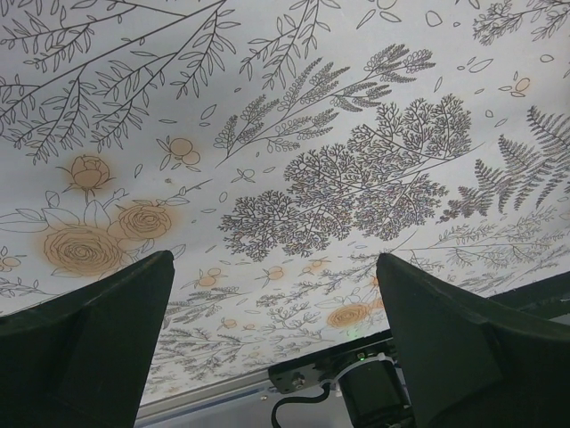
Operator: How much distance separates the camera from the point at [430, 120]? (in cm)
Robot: 18.2 centimeters
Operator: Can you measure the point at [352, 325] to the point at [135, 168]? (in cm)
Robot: 24.8 centimeters
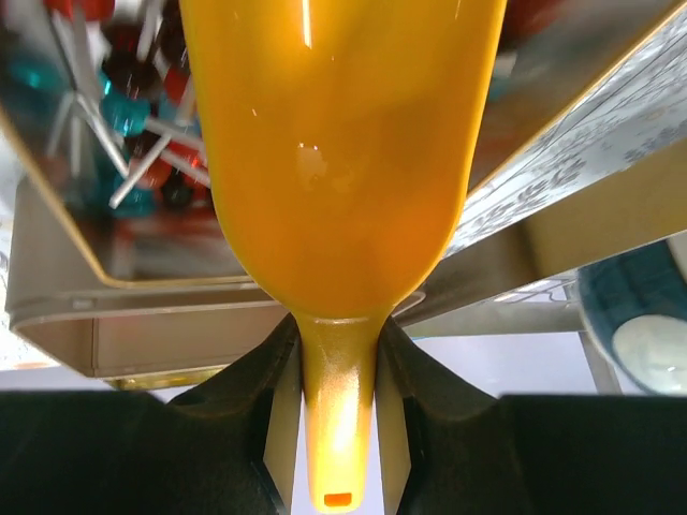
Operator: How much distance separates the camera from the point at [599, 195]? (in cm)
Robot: 16.2 centimeters
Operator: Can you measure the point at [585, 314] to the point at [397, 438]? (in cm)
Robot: 16.8 centimeters
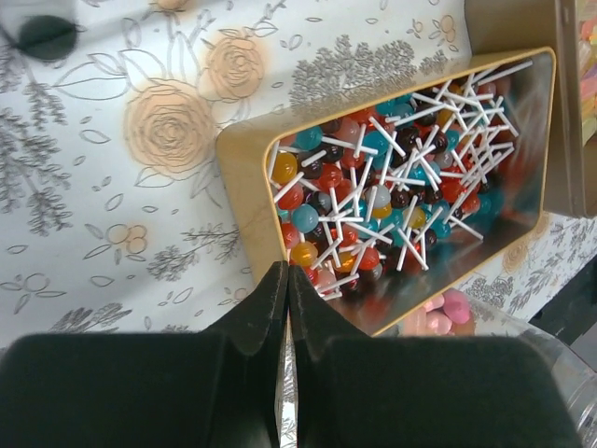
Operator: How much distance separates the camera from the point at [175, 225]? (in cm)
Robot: 17.2 centimeters
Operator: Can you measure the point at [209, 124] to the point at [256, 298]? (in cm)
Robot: 9.6 centimeters
